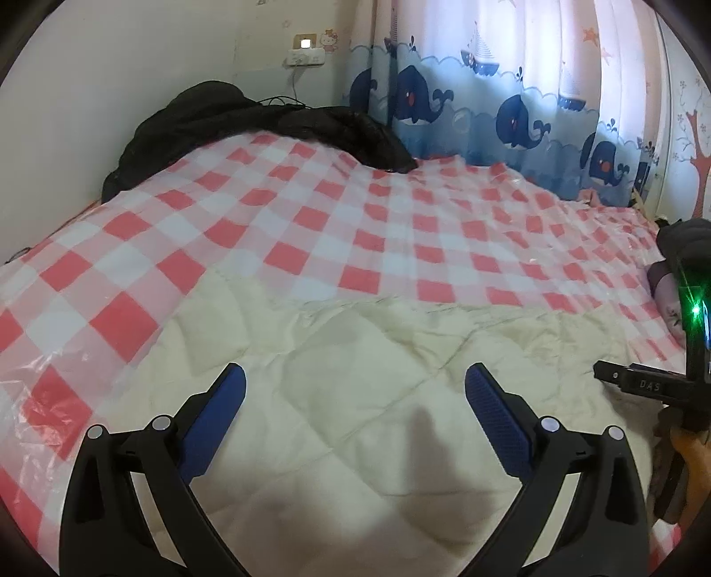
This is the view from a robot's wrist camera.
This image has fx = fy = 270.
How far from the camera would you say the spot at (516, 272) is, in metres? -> 0.43m.
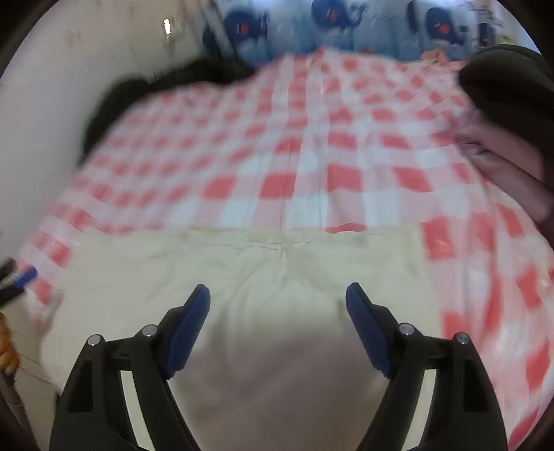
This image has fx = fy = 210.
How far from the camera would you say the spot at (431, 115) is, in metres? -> 0.34m.
